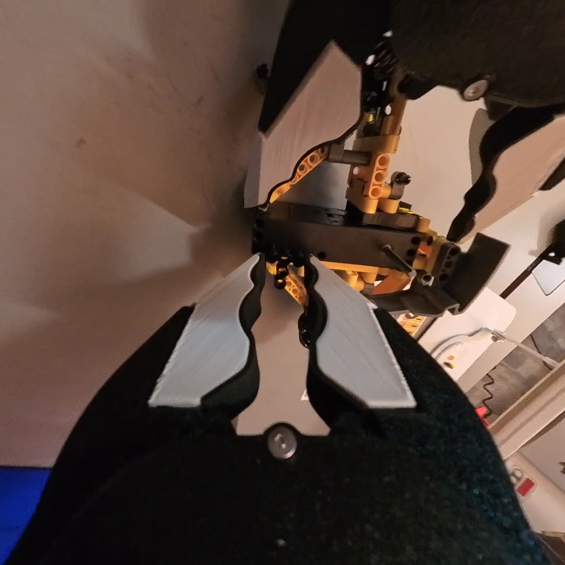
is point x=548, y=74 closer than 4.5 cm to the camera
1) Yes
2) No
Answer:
2)
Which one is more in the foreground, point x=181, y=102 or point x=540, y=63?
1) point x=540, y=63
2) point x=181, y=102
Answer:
1)
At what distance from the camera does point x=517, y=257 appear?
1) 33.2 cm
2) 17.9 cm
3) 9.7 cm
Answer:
1)
